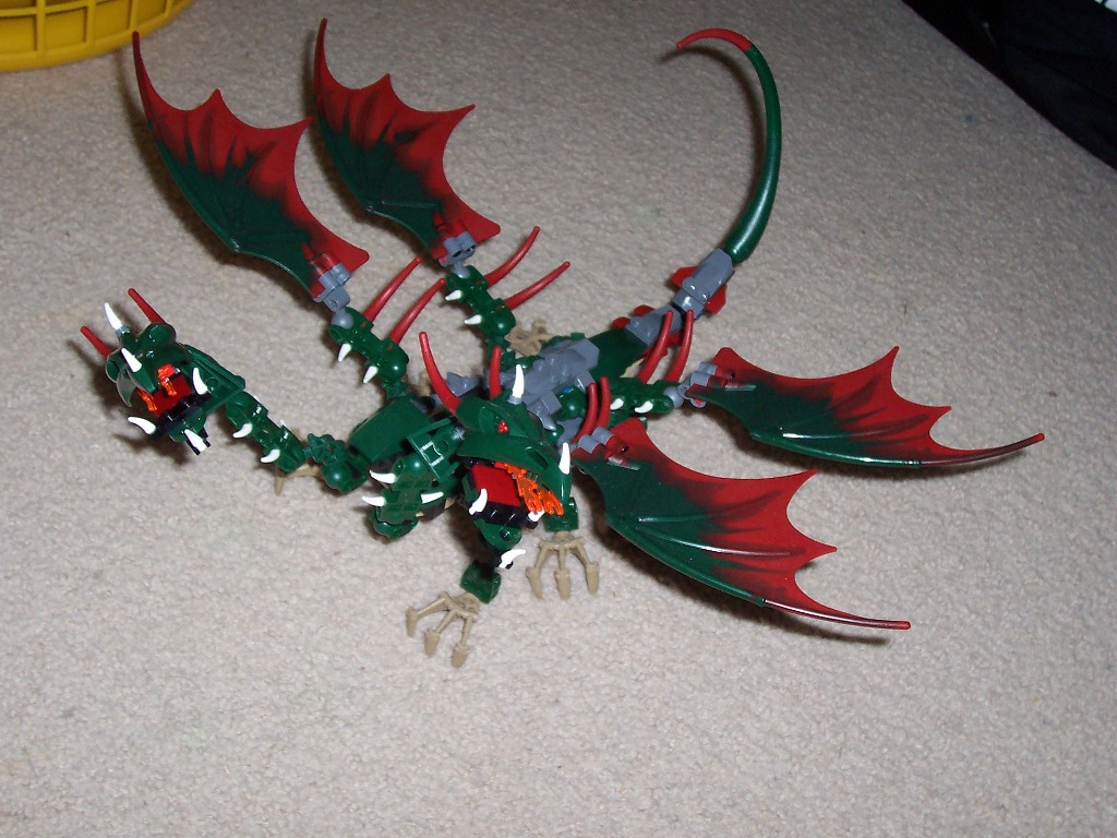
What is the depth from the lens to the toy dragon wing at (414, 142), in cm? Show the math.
Edge pixels: (312, 95), (500, 230)
Real size parallel to the image plane ~ 11.1 cm
Size in the image = sqrt((500 - 312)**2 + (230 - 95)**2) = 231 px
Focal length ~ 1480 px
Depth = focal length * real size / size in the image = 1480 * 11.1 / 231 = 71.1 cm
